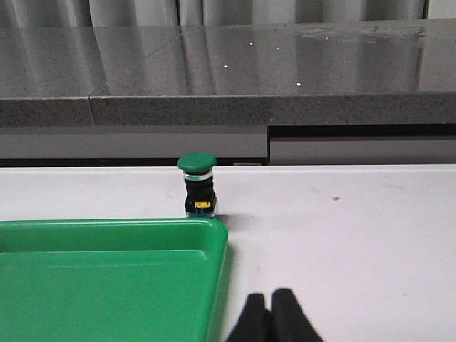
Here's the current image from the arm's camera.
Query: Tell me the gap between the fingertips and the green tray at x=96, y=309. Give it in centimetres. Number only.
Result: 29.9
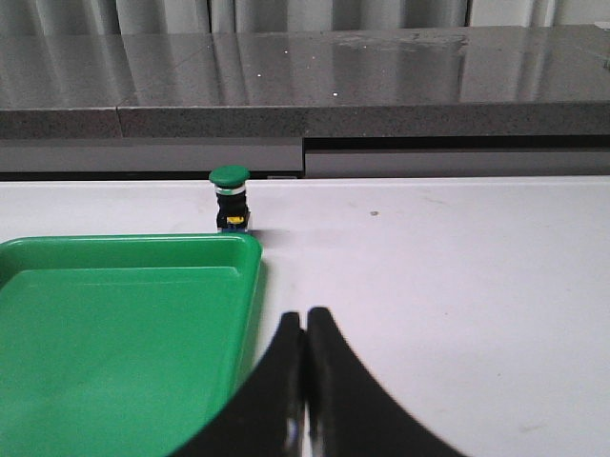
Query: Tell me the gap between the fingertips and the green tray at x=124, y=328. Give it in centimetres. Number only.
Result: 29.9
